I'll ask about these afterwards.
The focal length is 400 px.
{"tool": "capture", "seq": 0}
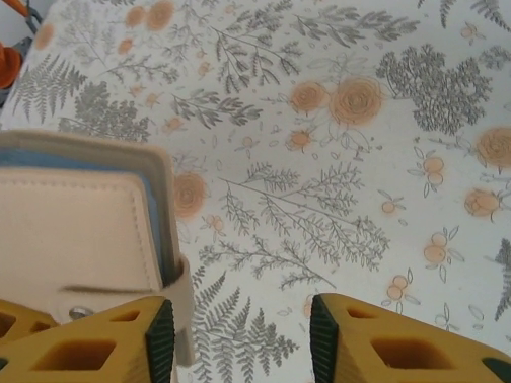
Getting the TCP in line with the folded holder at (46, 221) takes 5.8 cm left and 0.6 cm up.
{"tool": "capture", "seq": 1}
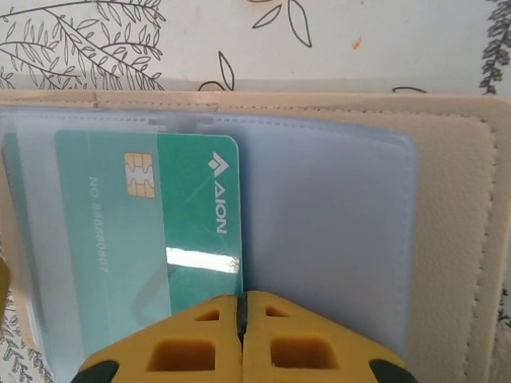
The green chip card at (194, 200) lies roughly 2.9 cm from the fingertips.
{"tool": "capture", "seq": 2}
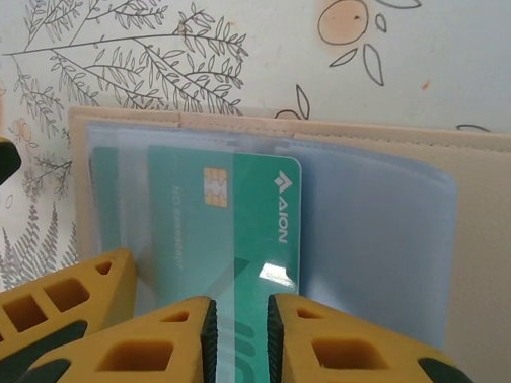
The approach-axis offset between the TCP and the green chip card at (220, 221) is 3.0 cm.
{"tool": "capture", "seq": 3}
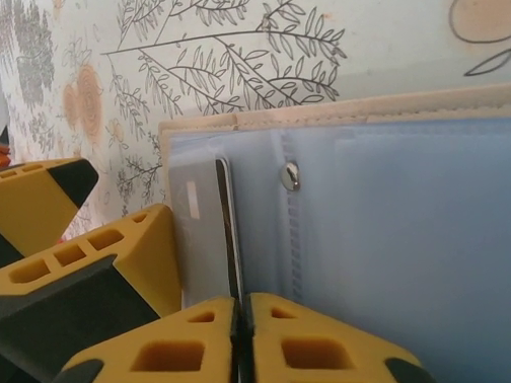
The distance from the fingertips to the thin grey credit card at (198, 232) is 4.2 cm.
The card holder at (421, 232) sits 4.5 cm from the gripper's fingertips.
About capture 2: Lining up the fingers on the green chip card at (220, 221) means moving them 0.6 cm left and 0.6 cm up.
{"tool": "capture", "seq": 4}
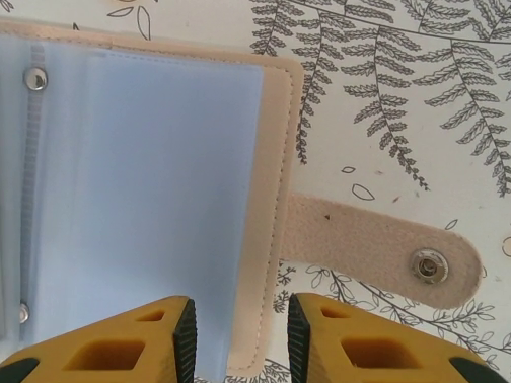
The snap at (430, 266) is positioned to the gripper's right.
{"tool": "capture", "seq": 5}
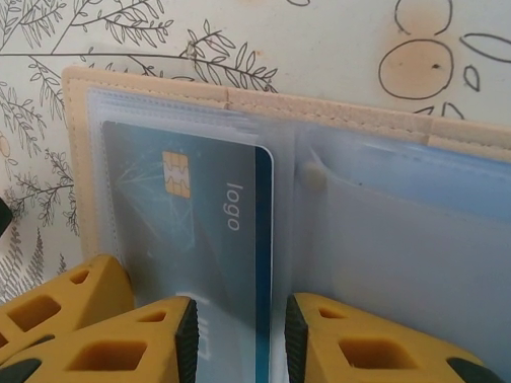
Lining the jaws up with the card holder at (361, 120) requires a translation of 2.4 cm right and 4.5 cm up.
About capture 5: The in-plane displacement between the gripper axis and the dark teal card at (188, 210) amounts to 1.5 cm left and 1.3 cm up.
